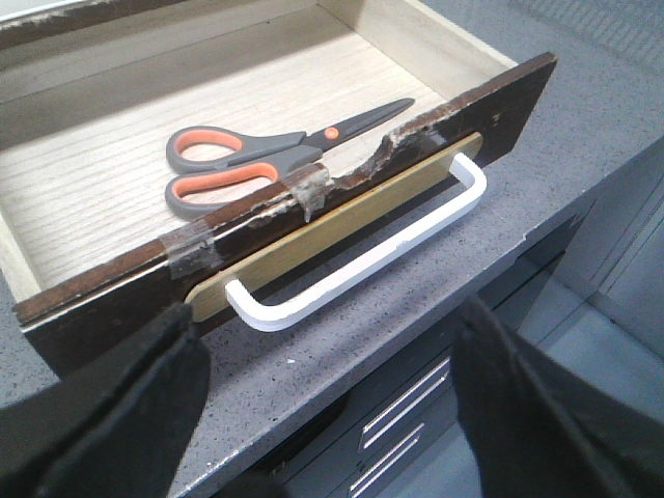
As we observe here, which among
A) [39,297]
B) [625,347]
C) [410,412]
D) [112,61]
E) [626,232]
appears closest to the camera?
[39,297]

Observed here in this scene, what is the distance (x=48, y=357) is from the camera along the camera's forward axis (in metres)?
0.193

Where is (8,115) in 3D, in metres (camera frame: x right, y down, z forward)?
(-0.214, -0.073, 0.339)

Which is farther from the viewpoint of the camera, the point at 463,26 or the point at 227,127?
the point at 463,26

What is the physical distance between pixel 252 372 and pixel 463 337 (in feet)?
0.930

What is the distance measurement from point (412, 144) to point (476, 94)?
5.1 centimetres

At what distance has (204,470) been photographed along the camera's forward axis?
1.059 feet

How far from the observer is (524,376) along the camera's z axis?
0.084 m

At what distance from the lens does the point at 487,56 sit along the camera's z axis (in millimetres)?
343

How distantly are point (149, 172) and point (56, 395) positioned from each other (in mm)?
266

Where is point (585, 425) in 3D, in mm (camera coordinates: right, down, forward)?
(34, 27, 69)

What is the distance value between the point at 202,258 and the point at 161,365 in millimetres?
129

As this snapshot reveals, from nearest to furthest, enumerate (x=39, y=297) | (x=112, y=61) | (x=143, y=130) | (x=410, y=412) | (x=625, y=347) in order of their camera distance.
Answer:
(x=39, y=297) → (x=143, y=130) → (x=112, y=61) → (x=410, y=412) → (x=625, y=347)

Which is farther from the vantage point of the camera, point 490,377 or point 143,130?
point 143,130

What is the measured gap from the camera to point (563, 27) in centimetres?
71.1

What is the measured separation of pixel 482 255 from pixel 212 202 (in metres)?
0.248

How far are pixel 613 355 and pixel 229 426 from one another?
1.250 meters

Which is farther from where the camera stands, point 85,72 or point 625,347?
point 625,347

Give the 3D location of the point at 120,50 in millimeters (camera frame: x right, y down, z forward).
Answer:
(-155, -128, 374)

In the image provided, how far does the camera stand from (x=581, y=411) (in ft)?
0.238

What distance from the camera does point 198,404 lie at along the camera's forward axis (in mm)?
107

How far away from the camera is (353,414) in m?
0.519

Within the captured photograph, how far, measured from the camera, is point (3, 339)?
1.221 ft
